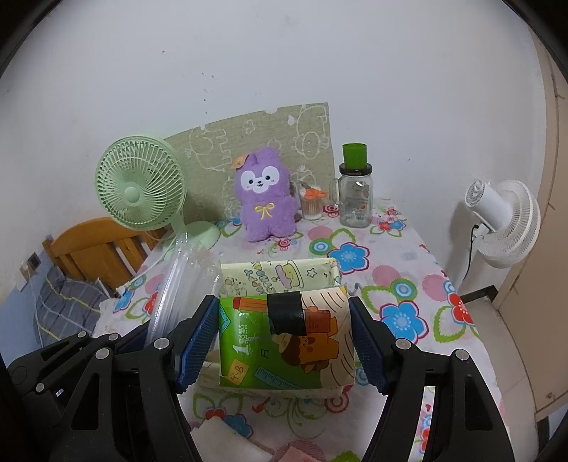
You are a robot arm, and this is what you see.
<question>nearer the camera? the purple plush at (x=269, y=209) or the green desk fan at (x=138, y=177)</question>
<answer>The green desk fan.</answer>
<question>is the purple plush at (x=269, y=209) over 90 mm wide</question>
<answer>Yes.</answer>
